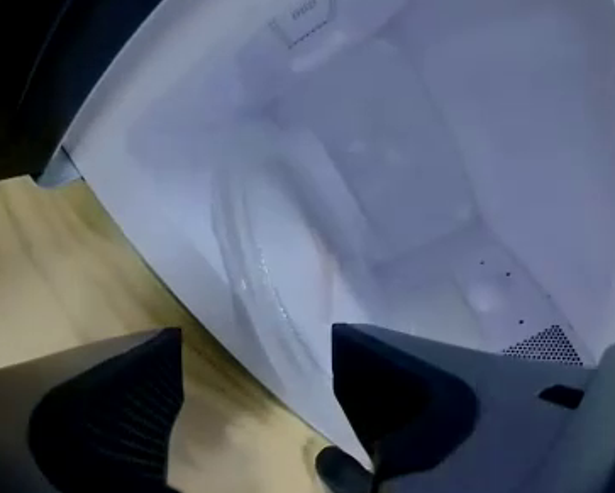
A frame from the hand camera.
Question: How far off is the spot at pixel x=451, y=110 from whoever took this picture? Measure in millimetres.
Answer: 264

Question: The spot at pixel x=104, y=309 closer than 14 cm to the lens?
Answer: yep

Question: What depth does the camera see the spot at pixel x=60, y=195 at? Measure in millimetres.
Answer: 85

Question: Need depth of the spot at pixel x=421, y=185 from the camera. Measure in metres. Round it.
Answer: 0.34

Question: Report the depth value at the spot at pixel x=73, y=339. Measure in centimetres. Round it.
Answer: 8

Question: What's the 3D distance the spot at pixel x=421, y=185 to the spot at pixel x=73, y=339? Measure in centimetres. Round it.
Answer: 39

